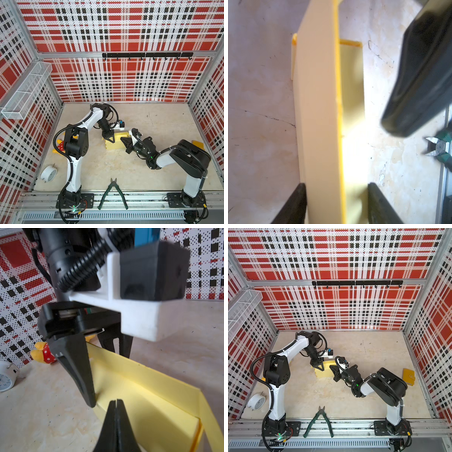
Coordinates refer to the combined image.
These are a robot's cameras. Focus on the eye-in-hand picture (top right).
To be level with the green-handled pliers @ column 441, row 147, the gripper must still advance 139 mm.
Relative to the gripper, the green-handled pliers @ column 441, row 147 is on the right.
